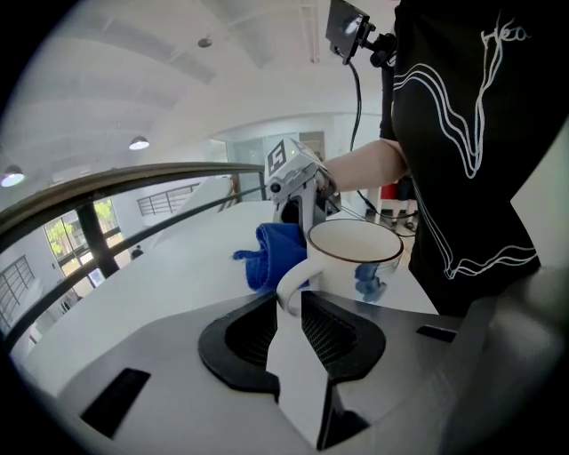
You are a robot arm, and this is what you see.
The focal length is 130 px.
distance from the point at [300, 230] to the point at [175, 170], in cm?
Looks like 67.4 centimeters.
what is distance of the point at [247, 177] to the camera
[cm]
About 442.9 centimeters from the camera.
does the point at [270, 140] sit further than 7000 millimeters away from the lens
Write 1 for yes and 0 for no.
0
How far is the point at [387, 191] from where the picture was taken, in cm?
I'd say 212.1 centimeters.
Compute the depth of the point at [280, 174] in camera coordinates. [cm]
20.2 centimeters, roughly.
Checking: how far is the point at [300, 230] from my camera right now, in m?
Approximately 0.153 meters.
